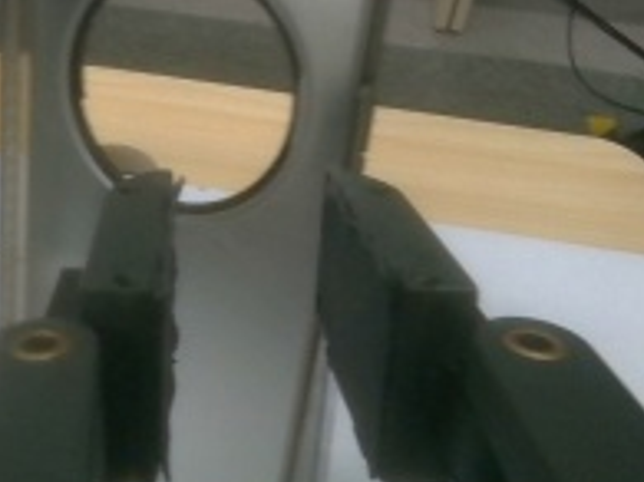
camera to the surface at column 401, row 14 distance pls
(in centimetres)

164.4 centimetres

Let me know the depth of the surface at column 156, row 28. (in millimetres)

1543 millimetres

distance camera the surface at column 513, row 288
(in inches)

10.9 inches

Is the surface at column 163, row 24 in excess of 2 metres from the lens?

No

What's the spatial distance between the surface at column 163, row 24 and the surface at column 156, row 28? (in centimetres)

1.9 centimetres

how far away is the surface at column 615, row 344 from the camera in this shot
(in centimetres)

26.8 centimetres

